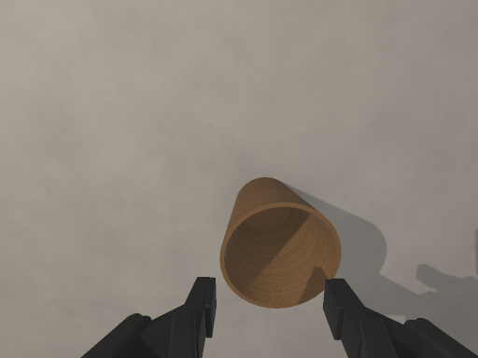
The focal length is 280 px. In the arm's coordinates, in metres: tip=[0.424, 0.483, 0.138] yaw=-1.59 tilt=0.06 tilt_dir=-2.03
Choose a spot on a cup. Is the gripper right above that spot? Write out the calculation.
Cup: pixel (277, 246)
Spot straight below the gripper: (251, 198)
Gap right in the image: about 0.025 m
Gap up in the image: about -0.054 m
Image right, in the arm's axes = (cos(yaw), sin(yaw)) = (cos(-1.59), sin(-1.59)) = (-0.019, -1.000)
Image up, in the arm's axes = (-sin(yaw), cos(yaw)) = (1.000, -0.019)
Move = gap right * image right + gap up * image up = 0.025 * (-0.019, -1.000) + (-0.054) * (1.000, -0.019) = (-0.054, -0.024) m
Goal = tip + move = (0.424, 0.483) + (-0.054, -0.024) = (0.370, 0.459) m
Distance to move = sqrt((-0.054)^2 + (-0.024)^2) = 0.059 m
Lined up (within 0.02 m)? 0.059 >= 0.02, so no
